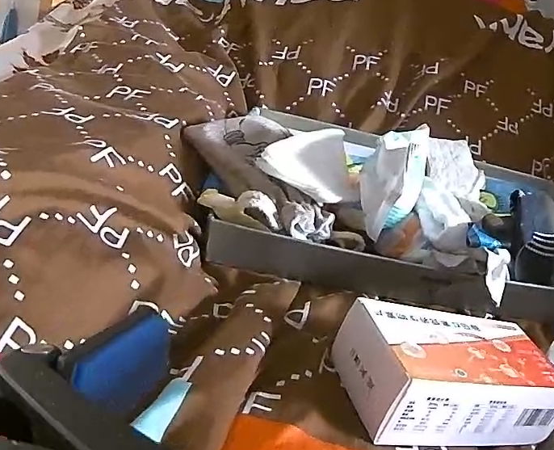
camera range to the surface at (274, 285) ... 0.402 meters
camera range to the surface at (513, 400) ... 0.308 meters
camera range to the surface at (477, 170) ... 0.654 meters
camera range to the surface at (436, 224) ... 0.439 meters
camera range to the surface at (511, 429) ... 0.320 meters
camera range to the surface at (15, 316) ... 0.268 meters
